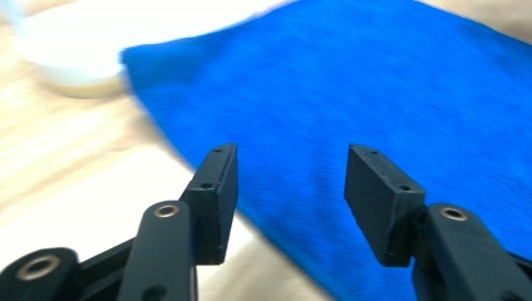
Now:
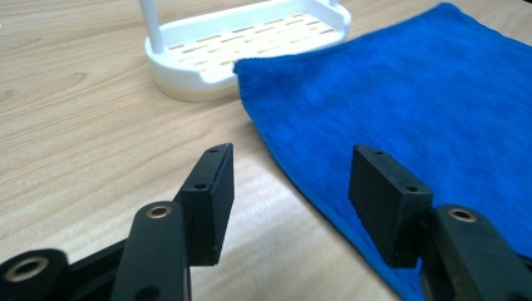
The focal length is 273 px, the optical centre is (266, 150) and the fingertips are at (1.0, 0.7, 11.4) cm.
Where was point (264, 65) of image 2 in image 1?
[156, 51]
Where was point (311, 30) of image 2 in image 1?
[211, 12]
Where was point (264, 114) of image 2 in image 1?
[162, 102]
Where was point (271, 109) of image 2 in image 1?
[170, 96]
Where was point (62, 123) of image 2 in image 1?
out of view
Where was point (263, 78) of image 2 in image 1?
[157, 64]
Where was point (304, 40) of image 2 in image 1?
[202, 23]
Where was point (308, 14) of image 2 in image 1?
out of view
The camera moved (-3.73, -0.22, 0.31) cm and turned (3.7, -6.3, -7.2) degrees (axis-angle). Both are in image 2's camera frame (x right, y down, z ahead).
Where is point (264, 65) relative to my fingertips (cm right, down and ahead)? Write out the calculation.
In image 1: (156, 51)
Lens distortion: small
With the camera's turn undone = (156, 51) rotated by (-3.7, 6.3, 7.2) degrees = (203, 63)
Disparity in x = 203 - 264 = -61 px
Pixels from centre = 203 - 266 = -63 px
Depth = (focal length × move right - pixels from centre × move ahead) / disparity = (273 × (-3.73) - (-63) × 0.31) / (-61) = (-1018.29 - (-19.53)) / (-61) = -998.76 / (-61) = 16.4 cm
Right of the camera = (x - centre x) × depth / focal length = (264 - 266) × 16.4 / 273 = -0.1 cm
Down from the camera = (y - centre y) × depth / focal length = (65 - 150) × 16.4 / 273 = -5.1 cm
From the fingertips = (right, down, depth) - fingertips = (-0.1, -5.1, 16.4) - (1.0, 0.7, 11.4) = (-1.1, -5.8, 5.0) cm
Is that point where the fingertips would close? no
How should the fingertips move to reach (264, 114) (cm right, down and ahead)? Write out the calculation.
In image 1: (162, 102)
Lens distortion: small
With the camera's turn undone = (162, 102) rotated by (-3.7, 6.3, 7.2) degrees = (201, 111)
Disparity in x = 201 - 264 = -63 px
Pixels from centre = 201 - 266 = -65 px
Depth = (focal length × move right - pixels from centre × move ahead) / disparity = (273 × (-3.73) - (-65) × 0.31) / (-63) = (-1018.29 - (-20.15)) / (-63) = -998.14 / (-63) = 15.8 cm
Right of the camera = (x - centre x) × depth / focal length = (264 - 266) × 15.8 / 273 = -0.1 cm
Down from the camera = (y - centre y) × depth / focal length = (114 - 150) × 15.8 / 273 = -2.1 cm
From the fingertips = (right, down, depth) - fingertips = (-0.1, -2.1, 15.8) - (1.0, 0.7, 11.4) = (-1.1, -2.8, 4.4) cm
Is that point where the fingertips would close? no
